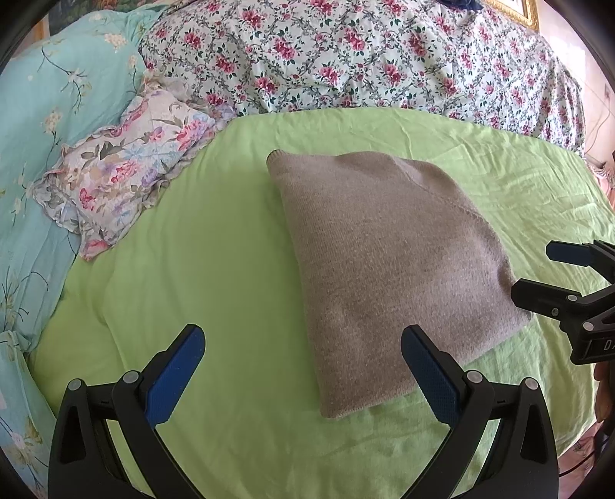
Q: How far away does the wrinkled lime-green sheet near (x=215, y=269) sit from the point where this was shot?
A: around 27.6 centimeters
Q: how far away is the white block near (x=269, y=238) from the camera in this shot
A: not found
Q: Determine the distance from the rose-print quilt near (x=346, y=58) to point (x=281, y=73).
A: around 14.4 centimeters
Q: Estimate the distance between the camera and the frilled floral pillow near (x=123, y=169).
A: around 32.1 centimeters
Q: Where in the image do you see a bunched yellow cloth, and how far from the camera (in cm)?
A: not in the image
